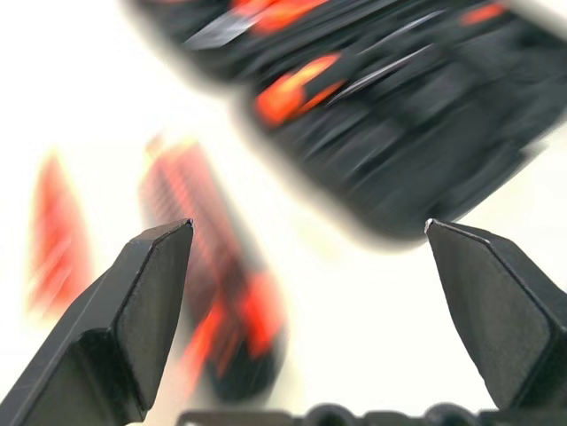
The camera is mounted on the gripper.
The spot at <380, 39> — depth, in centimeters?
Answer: 23.9 cm.
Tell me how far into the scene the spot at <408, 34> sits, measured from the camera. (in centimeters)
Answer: 24.8 cm.
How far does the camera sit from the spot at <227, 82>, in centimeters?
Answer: 21.4 cm.
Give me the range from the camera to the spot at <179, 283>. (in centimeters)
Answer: 9.1 cm.
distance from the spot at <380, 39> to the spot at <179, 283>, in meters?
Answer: 0.224 m.
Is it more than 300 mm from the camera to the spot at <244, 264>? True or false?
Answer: False.
